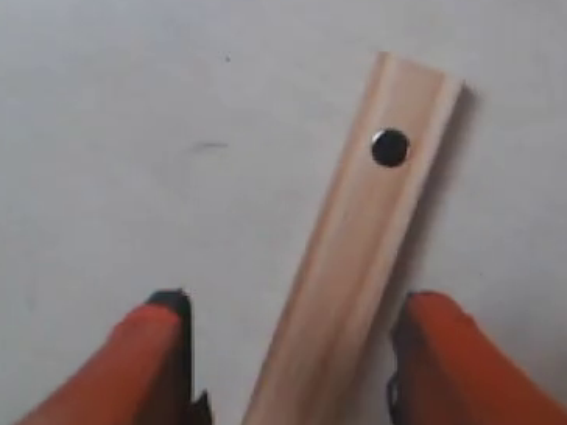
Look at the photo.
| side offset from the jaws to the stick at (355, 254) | 1.1 cm right |
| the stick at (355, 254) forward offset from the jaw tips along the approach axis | 2.9 cm |
